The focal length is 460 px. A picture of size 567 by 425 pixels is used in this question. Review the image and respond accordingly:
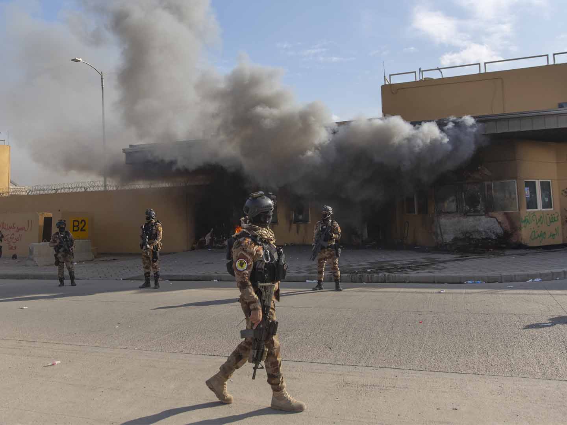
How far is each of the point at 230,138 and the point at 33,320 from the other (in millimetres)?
9240

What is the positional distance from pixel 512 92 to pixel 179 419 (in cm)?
1810

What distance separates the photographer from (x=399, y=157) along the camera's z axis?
13542 mm

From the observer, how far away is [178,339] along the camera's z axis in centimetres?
499

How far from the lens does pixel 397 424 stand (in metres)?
2.85

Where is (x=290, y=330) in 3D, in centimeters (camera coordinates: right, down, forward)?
(8, 134, 525)

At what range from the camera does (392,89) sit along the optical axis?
729 inches

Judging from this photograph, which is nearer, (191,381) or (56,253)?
(191,381)

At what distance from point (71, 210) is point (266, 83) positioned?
9.95m

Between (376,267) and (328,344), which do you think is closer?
(328,344)

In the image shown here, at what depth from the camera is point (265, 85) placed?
46.5 ft

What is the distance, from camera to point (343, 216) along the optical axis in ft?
52.5

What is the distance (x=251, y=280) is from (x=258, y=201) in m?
0.57

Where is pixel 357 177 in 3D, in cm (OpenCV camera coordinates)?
(231, -110, 1456)

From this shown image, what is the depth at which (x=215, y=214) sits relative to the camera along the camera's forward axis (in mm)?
17203

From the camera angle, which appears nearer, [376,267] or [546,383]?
[546,383]

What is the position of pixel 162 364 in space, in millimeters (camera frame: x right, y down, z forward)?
(-1085, 1362, 4132)

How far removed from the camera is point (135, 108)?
14618 mm

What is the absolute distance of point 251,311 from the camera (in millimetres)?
3103

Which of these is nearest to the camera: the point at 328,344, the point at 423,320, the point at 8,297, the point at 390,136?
the point at 328,344

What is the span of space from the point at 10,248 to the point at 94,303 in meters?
11.4

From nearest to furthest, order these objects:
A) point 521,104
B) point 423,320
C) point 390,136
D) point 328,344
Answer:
point 328,344 → point 423,320 → point 390,136 → point 521,104

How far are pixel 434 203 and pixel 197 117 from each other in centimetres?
814
